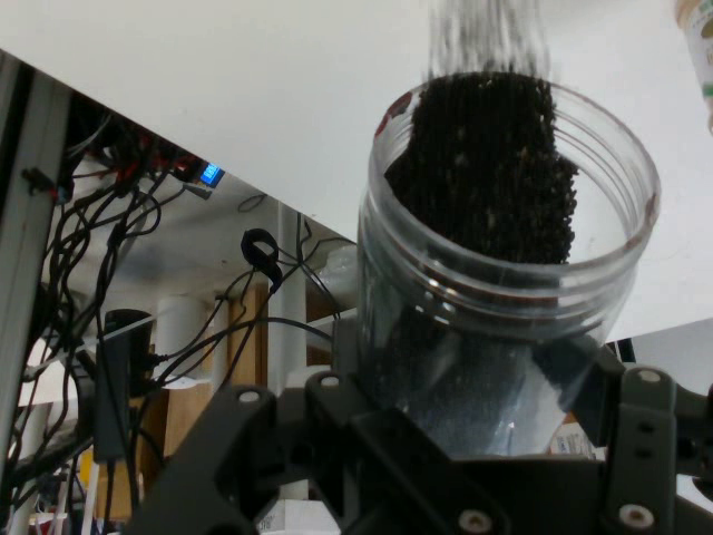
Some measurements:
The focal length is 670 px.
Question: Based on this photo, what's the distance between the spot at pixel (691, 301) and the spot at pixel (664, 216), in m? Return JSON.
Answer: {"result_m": 0.207}

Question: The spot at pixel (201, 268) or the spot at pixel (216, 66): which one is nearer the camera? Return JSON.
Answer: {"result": "spot at pixel (216, 66)"}

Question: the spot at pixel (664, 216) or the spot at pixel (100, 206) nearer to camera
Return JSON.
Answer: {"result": "spot at pixel (664, 216)"}

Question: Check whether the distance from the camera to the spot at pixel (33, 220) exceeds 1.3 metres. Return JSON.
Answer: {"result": false}

